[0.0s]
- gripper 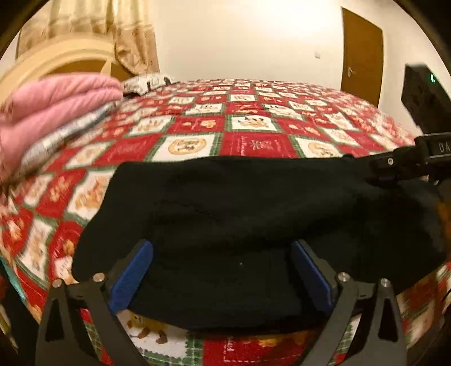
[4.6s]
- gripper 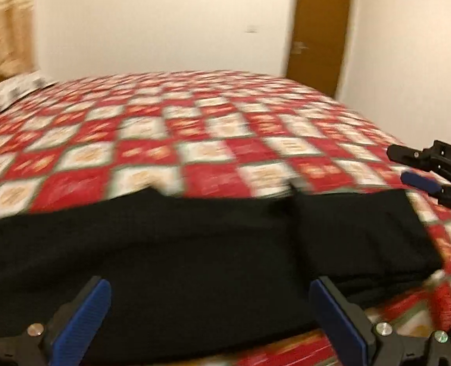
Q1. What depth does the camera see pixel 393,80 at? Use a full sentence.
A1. The estimated depth of pixel 393,80 from the camera is 187.3 cm.

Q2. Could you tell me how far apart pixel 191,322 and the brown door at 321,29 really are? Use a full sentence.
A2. From pixel 191,322 to the brown door at 321,29 it is 302.7 cm.

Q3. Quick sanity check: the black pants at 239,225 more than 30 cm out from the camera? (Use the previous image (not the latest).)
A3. No.

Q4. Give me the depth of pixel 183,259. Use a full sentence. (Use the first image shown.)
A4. The z-distance from the camera to pixel 183,259 is 9.8 cm.

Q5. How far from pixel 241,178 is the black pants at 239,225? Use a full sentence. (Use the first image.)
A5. The black pants at 239,225 and pixel 241,178 sit about 4.6 cm from each other.

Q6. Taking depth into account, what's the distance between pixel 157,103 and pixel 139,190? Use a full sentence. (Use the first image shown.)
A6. The distance of pixel 157,103 from pixel 139,190 is about 47.7 cm.

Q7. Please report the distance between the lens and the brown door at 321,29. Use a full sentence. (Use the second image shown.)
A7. The brown door at 321,29 appears at a camera distance of 219.9 cm.

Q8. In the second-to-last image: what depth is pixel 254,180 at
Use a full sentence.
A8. The camera sees pixel 254,180 at a depth of 13.8 cm.

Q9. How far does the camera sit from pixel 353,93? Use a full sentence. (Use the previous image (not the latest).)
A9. Pixel 353,93 lies at roughly 168.4 cm from the camera.

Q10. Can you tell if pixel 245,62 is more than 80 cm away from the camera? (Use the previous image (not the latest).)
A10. Yes.

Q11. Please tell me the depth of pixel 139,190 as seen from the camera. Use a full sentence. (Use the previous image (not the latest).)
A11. The z-distance from the camera to pixel 139,190 is 12.9 cm.

